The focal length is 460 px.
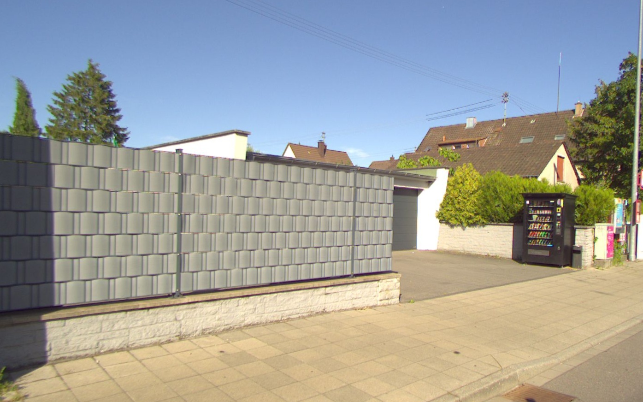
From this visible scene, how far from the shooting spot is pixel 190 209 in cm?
490

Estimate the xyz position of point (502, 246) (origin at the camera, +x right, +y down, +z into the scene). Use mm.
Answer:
(5837, 1413, 14362)

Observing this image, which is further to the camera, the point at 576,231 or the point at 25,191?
the point at 576,231

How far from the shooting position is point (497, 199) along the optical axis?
14.5 meters

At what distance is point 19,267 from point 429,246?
543 inches

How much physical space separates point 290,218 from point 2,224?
288cm

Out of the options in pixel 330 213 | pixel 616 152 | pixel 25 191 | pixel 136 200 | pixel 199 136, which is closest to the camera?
pixel 25 191

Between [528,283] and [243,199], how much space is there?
6541mm

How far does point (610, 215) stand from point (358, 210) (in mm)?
10221

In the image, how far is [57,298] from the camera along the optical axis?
4126 mm

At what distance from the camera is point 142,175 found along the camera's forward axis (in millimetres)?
4611

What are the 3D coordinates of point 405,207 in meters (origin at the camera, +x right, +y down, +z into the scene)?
(2.93, 0.23, 15.67)

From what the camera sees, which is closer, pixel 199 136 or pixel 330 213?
pixel 330 213

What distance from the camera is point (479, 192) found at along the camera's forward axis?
1498 centimetres

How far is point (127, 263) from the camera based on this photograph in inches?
178

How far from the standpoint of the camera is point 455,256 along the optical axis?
13756mm

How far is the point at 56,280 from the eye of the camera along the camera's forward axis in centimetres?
414

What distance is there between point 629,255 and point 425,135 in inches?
1394

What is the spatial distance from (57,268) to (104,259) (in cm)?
39

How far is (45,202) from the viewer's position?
4.09m

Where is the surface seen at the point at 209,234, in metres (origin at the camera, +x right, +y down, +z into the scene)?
(-1.22, 0.35, 5.04)

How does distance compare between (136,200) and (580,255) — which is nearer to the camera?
(136,200)

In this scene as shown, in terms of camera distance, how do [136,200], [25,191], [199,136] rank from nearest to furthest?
[25,191] < [136,200] < [199,136]
